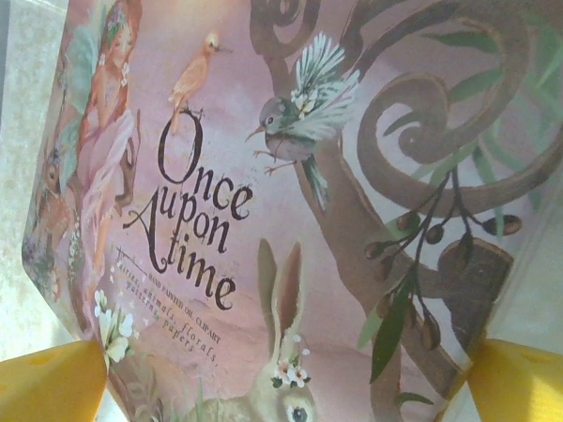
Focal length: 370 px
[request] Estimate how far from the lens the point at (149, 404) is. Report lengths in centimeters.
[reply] about 13.6 centimeters
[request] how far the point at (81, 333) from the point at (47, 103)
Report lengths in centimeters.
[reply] about 38.7 centimeters
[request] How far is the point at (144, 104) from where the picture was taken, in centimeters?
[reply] about 15.0 centimeters
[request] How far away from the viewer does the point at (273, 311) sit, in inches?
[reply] about 4.0 inches
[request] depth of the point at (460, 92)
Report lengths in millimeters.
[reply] about 74 millimeters
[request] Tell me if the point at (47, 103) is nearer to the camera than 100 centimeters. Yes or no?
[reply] yes
